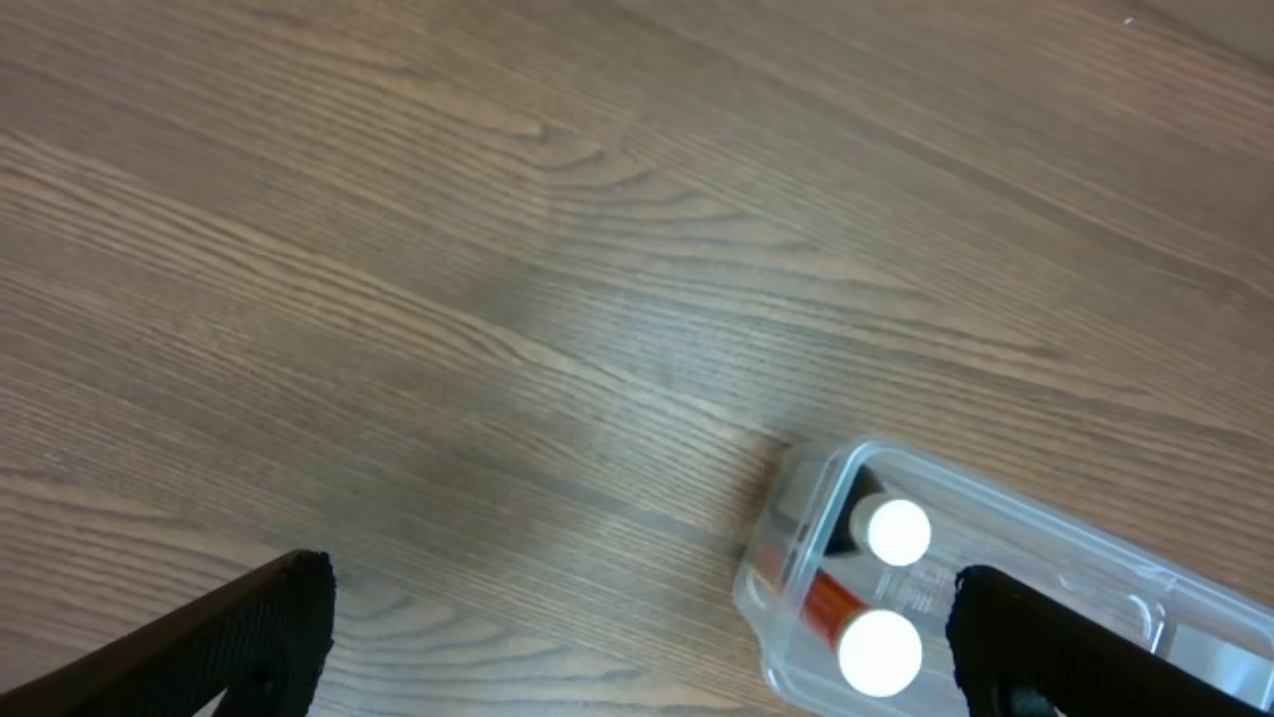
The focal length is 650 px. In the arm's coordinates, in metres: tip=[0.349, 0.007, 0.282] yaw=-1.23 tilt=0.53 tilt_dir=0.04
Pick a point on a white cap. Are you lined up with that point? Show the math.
White cap: pixel (878, 646)
Where the gripper would land: (554, 439)
Gap right in the image: about 0.126 m
Gap up in the image: about -0.075 m
Image right, in the arm's axes = (cos(yaw), sin(yaw)) = (cos(-1.23), sin(-1.23)) = (0.334, -0.942)
Image up, in the arm's axes = (-sin(yaw), cos(yaw)) = (0.942, 0.334)
Move = gap right * image right + gap up * image up = 0.126 * (0.334, -0.942) + (-0.075) * (0.942, 0.334) = (-0.029, -0.144) m
New position = tip + move = (0.349, 0.007) + (-0.029, -0.144) = (0.320, -0.137) m
Length of the move = sqrt((-0.029)^2 + (-0.144)^2) = 0.147 m
Lined up (within 0.02 m)? 0.147 >= 0.02, so no
